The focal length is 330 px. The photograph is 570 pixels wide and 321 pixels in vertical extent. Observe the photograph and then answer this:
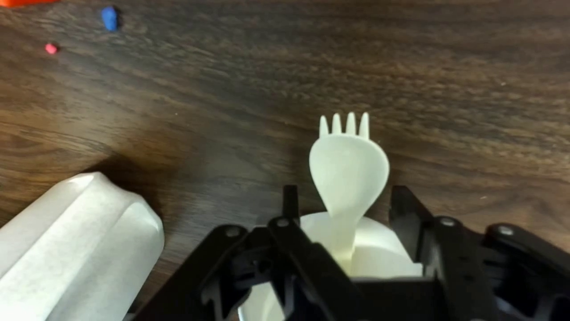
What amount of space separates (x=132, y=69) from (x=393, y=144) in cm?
13.1

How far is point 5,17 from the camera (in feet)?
0.494

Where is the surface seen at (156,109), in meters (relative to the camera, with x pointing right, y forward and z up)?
(-0.066, 0.167, 0.027)

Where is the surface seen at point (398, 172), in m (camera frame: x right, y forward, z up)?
(0.057, 0.168, -0.005)

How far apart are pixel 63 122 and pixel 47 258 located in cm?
7.8

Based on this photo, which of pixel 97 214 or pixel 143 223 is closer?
pixel 97 214

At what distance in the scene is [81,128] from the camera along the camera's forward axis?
0.178 meters

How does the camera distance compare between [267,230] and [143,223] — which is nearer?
[267,230]

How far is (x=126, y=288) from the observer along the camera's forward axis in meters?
0.181

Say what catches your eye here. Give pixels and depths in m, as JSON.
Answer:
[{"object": "fork", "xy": [337, 124], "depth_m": 0.153}]

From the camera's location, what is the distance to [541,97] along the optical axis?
5.53 inches

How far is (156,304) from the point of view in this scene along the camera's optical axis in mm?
84

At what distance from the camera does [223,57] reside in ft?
0.487

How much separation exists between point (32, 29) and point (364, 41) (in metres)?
0.152

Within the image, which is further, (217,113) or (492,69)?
(217,113)

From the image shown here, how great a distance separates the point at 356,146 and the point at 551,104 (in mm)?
84

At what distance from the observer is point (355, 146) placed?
156 millimetres

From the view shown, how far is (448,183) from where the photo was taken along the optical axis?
0.167 metres
